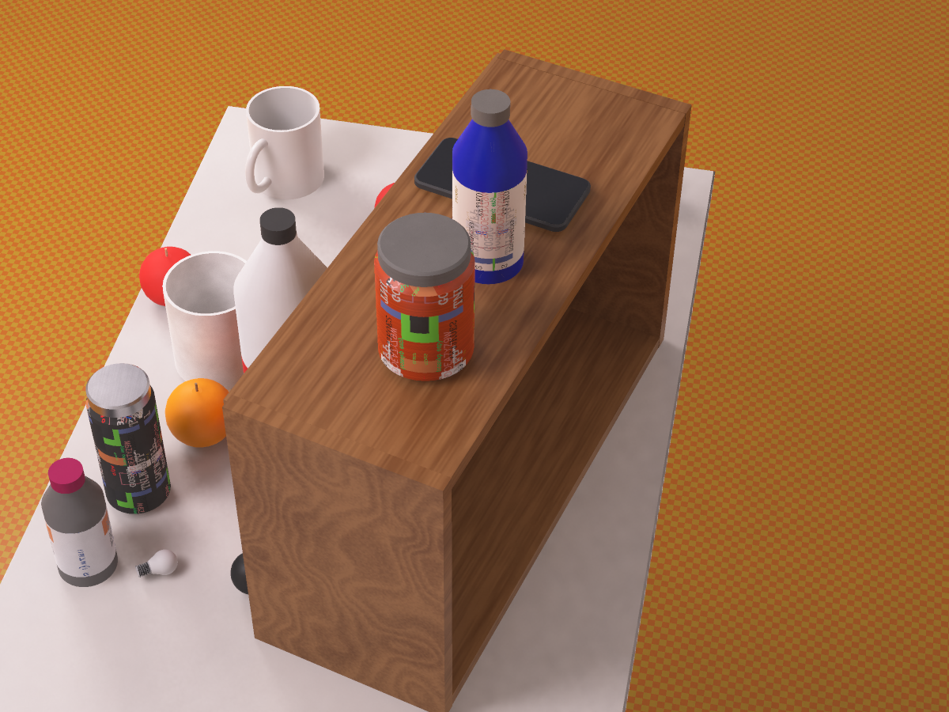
(1) Say the depth of the jar located at (x=127, y=438). Answer in m.
Solution: 1.61
(2) Which lies at a shorter distance from the camera: the spot at pixel (x=663, y=100) or the mug located at (x=284, y=143)?
Solution: spot at pixel (x=663, y=100)
(3) between the spot at pixel (x=818, y=154) and the spot at pixel (x=81, y=494) which is further from camera
Solution: spot at pixel (x=818, y=154)
(4) What's the as-the-crow-flies distance from the jar located at (x=127, y=438) to the mug located at (x=284, y=143)? Answer in m.
Solution: 0.47
(5) Where along the depth axis is the bottle located at (x=78, y=525), counting from the camera? Answer in m.
Solution: 1.57
(6) is the spot at pixel (x=247, y=118) behind the spot at pixel (x=198, y=39) depth-wise
Solution: No
(7) At what distance from the camera does the spot at pixel (x=228, y=267) appear? Answer in m.
Solution: 1.79
